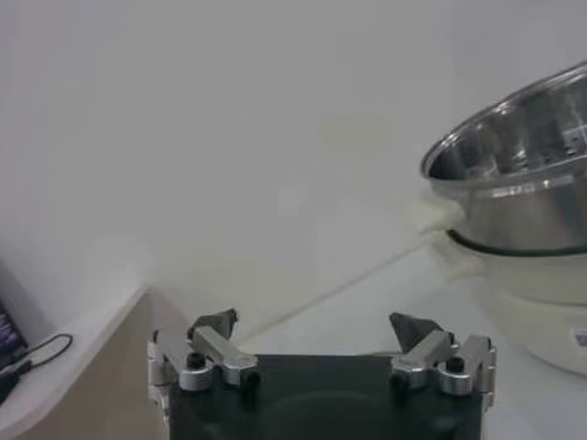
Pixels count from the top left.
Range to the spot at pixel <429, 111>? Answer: roughly 68.7 cm
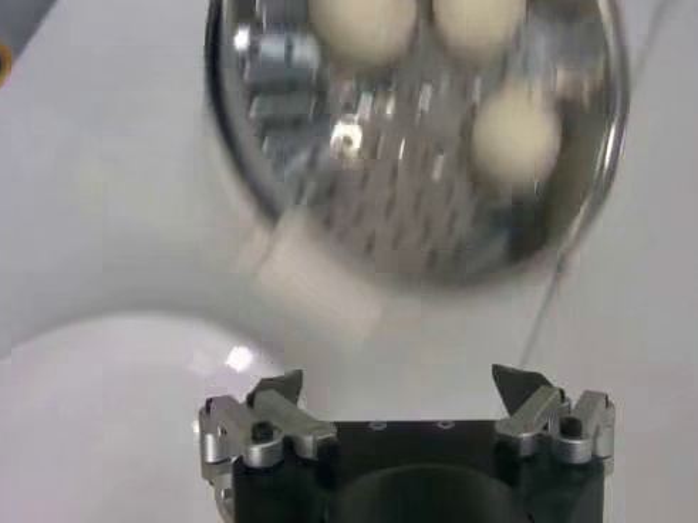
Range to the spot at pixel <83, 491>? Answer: roughly 40.5 cm
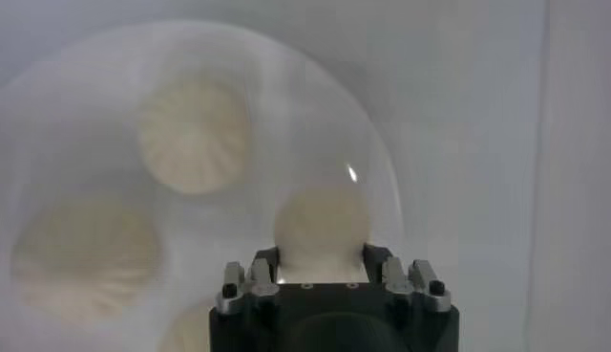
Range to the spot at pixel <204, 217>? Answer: roughly 24.0 cm
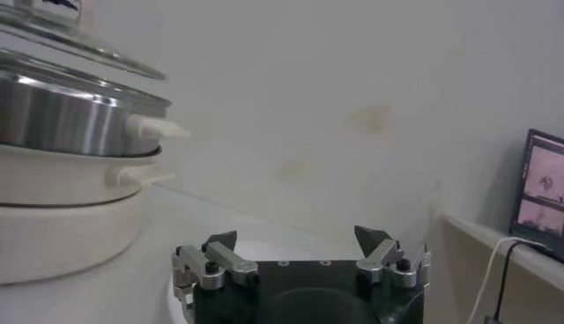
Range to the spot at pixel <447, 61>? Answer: roughly 68.0 cm
